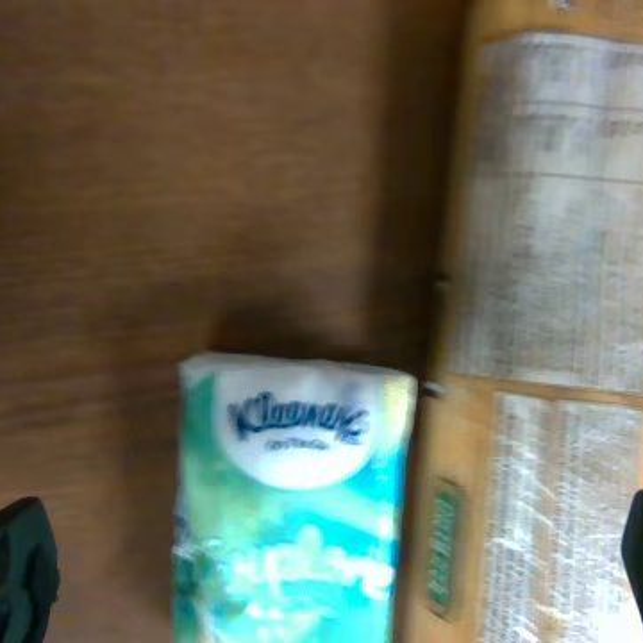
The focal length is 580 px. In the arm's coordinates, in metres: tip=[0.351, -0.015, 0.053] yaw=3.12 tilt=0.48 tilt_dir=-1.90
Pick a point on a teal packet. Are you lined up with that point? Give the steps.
Teal packet: pixel (295, 425)
Where the gripper would land: (319, 484)
Gap right in the image ≈ -0.005 m
Gap up in the image ≈ 0.013 m
Image right, in the arm's axes = (cos(yaw), sin(yaw)) = (cos(3.12), sin(3.12)) = (-1.000, 0.022)
Image up, in the arm's axes = (-sin(yaw), cos(yaw)) = (-0.022, -1.000)
Move = gap right × image right + gap up × image up = -0.005 × (-1.000, 0.022) + 0.013 × (-0.022, -1.000) = (0.005, -0.013) m
Goal = tip + move = (0.351, -0.015) + (0.005, -0.013) = (0.356, -0.028) m
Distance to move = √(0.005² + (-0.013)²) = 0.014 m
Lined up (within 0.02 m)? 0.014 < 0.02, so yes
